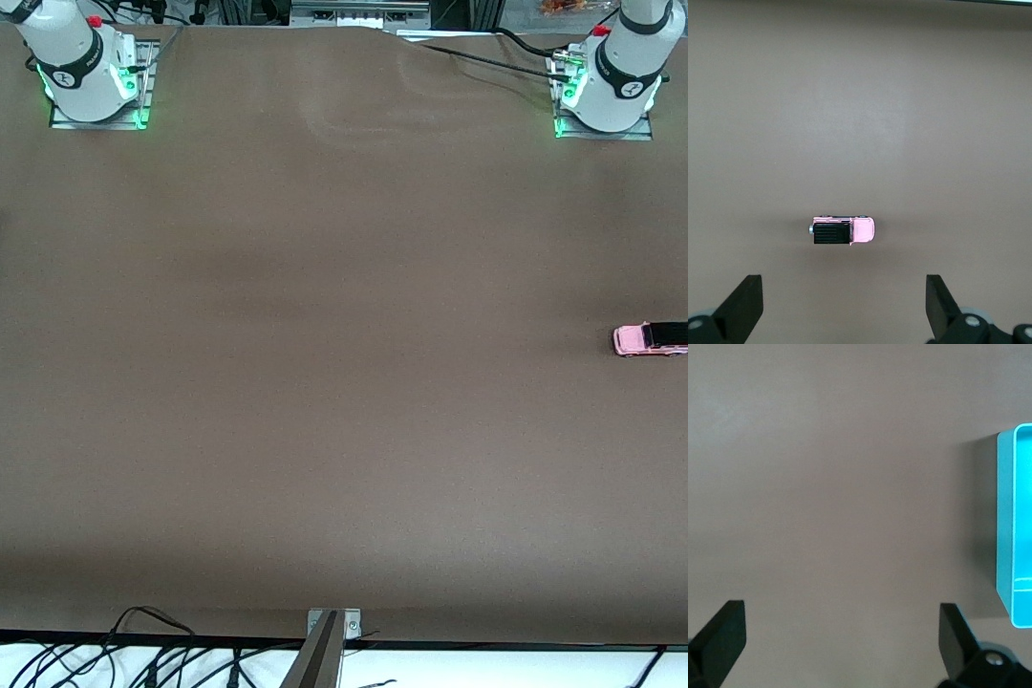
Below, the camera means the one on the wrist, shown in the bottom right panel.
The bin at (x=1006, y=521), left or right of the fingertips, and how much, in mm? Should be 238 mm right.
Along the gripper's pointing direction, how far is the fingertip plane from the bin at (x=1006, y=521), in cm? About 36.4 cm, forward only.
